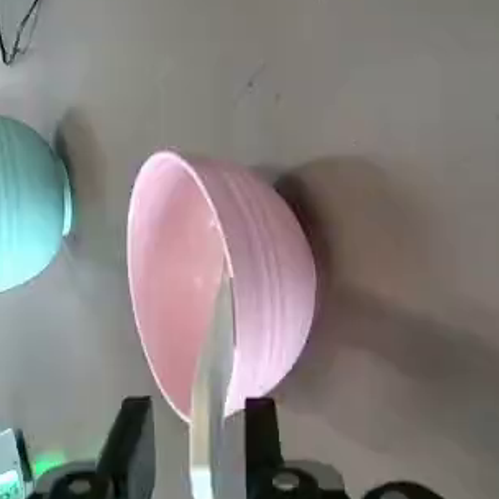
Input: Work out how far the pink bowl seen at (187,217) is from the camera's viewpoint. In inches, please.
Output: I'd estimate 12.7 inches.
